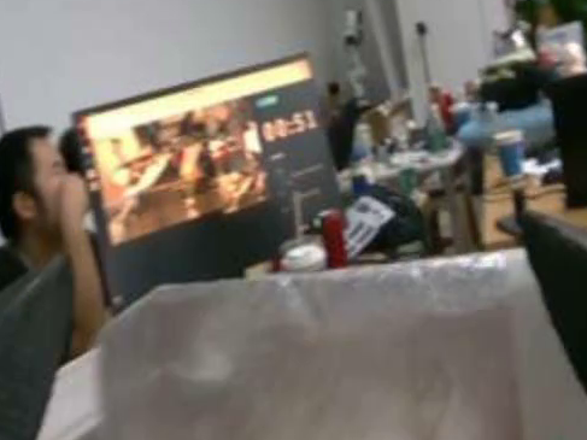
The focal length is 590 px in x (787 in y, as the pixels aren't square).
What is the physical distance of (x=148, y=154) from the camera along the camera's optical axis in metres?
1.302

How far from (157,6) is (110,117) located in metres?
2.730

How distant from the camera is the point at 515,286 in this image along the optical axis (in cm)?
31.8

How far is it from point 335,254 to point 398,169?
3.825 feet

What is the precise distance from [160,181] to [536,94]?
1.703 metres

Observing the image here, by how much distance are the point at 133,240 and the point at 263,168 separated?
338mm

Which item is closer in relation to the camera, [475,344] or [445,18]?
[475,344]

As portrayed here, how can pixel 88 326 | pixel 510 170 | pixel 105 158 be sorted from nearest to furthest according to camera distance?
1. pixel 105 158
2. pixel 88 326
3. pixel 510 170

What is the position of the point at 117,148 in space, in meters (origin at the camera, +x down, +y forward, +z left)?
(-0.118, 1.275, 0.393)

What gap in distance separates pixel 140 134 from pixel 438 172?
164.8cm

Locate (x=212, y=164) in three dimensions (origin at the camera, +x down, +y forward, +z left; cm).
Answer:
(-9.7, 136.3, 19.1)

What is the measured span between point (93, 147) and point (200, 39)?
3.091 metres

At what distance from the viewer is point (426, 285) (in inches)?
13.39

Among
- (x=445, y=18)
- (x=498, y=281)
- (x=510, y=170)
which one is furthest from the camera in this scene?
(x=445, y=18)

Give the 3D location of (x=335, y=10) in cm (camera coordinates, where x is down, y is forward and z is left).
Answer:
(-160.7, 603.8, -41.7)

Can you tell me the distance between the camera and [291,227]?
1448 mm

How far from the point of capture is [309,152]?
1477mm

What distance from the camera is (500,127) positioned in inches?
91.86

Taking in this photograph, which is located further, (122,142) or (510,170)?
(510,170)

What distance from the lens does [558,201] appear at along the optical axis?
1.603 meters

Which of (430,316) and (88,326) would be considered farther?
(88,326)

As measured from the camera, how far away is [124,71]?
3455mm

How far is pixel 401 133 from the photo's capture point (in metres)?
3.023
